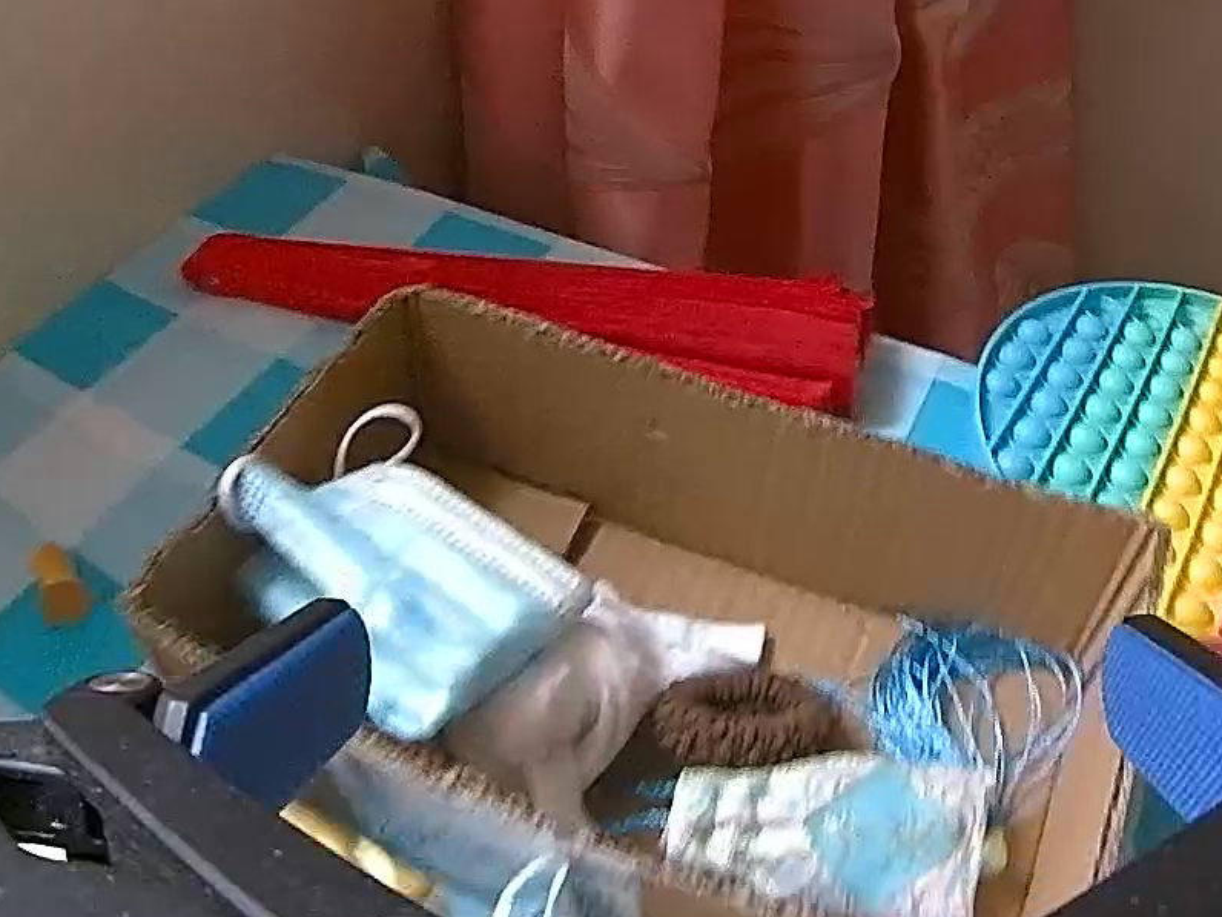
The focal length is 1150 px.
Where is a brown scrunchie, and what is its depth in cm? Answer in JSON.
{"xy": [742, 718], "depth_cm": 27.1}
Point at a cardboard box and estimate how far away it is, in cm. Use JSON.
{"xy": [716, 503], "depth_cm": 32.3}
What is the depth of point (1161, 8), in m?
0.94
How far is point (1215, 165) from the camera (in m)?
1.00
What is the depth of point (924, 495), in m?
0.29
